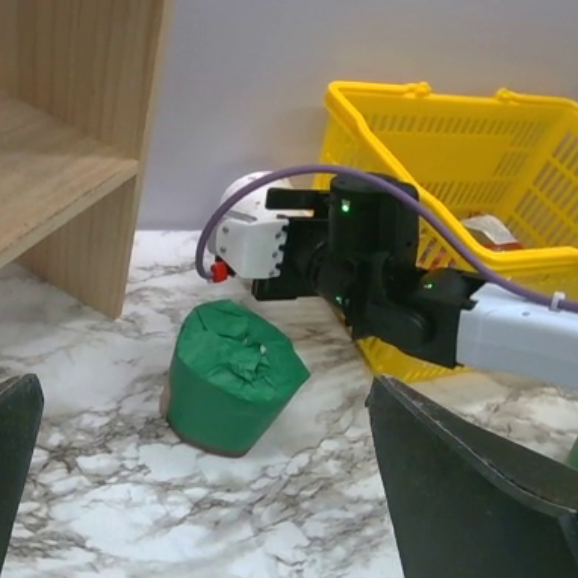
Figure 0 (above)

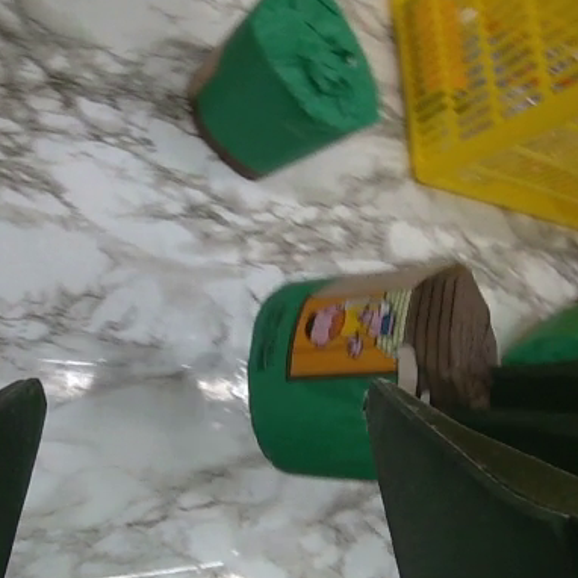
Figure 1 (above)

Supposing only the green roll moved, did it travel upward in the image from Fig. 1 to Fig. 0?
no

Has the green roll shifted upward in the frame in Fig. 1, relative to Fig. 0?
yes

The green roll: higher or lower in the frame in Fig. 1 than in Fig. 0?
higher

